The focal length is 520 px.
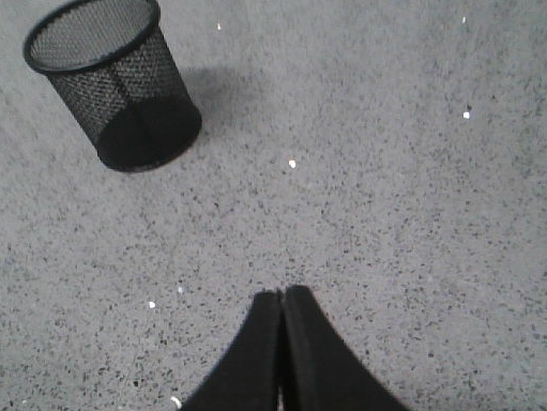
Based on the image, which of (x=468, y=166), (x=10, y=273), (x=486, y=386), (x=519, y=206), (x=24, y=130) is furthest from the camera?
(x=24, y=130)

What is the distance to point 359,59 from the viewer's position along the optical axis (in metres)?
0.403

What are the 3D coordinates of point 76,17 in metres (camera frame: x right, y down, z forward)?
(-0.134, -0.128, 0.358)

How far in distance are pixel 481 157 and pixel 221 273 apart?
0.173 meters

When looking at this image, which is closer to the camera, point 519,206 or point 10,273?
point 519,206

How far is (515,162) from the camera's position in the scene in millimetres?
312

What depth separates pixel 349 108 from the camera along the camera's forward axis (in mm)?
372

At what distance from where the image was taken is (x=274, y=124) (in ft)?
1.240

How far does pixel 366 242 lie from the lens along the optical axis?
0.300 metres

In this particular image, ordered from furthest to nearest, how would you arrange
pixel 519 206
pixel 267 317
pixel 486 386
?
pixel 519 206 > pixel 486 386 > pixel 267 317

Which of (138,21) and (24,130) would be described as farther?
(24,130)

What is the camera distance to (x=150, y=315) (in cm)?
30.2

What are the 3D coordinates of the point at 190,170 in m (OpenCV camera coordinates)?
(-0.058, -0.024, 0.367)

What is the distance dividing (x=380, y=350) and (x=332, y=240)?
0.231 feet

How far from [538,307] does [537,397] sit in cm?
4.4

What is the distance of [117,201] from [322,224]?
0.478 ft

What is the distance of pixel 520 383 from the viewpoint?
0.783 feet

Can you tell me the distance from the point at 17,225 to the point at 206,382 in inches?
13.20

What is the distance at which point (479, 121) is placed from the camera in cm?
33.8

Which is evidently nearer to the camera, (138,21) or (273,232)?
(273,232)

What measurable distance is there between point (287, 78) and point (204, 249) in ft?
0.531

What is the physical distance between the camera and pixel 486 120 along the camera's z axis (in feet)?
1.106

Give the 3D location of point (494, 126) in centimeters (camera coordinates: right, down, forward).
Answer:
(14.1, -5.0, 33.2)
